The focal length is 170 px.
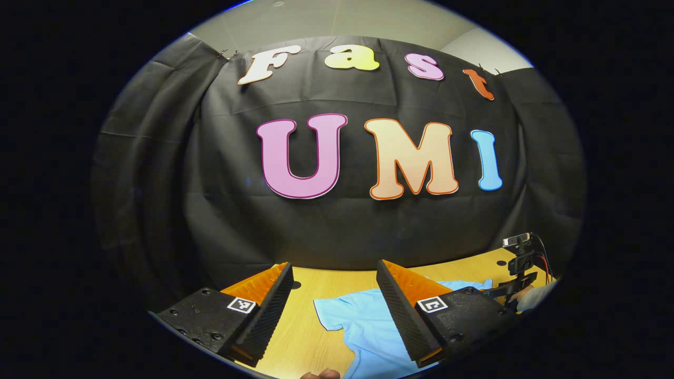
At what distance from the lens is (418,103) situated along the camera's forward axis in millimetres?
502

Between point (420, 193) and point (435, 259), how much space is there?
12.20 inches

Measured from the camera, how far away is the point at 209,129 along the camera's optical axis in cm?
53.3

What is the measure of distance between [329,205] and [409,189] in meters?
0.265

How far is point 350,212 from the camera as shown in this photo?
52.5 centimetres

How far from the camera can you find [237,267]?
0.533 metres

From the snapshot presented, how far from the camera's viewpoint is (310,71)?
531 millimetres

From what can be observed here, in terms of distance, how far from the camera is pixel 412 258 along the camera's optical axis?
0.530 m

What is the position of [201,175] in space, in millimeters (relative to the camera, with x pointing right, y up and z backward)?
(-550, 78, -521)

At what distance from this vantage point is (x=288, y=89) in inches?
21.02

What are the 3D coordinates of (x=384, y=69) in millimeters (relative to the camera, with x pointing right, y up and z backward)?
(203, 591, -511)

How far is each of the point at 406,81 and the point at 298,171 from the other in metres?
0.605

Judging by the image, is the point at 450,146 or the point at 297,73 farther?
the point at 297,73

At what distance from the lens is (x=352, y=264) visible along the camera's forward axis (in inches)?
21.72

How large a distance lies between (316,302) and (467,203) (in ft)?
2.050

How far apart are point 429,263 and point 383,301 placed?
28.9 centimetres

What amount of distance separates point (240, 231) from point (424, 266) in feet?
2.337

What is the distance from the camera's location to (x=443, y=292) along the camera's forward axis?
7.4cm

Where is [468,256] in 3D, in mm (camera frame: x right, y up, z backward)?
(556, -306, -500)
